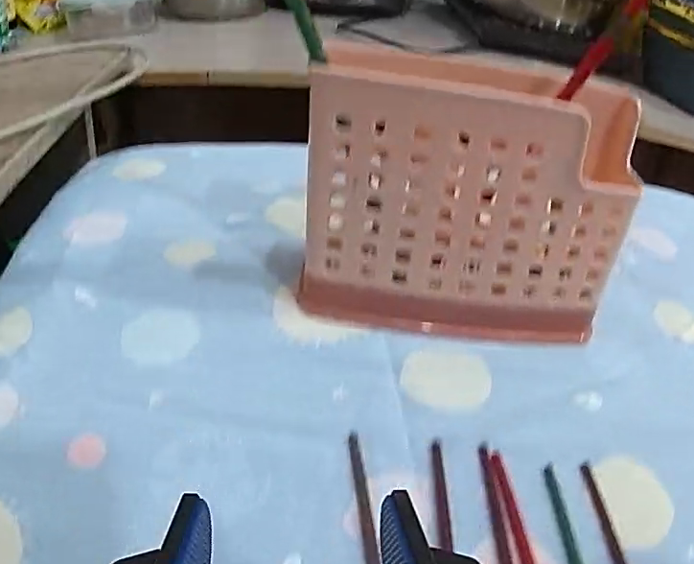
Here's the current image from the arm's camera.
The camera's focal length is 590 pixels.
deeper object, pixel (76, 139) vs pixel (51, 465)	pixel (76, 139)
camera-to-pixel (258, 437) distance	10.6in
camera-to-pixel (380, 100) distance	10.6in
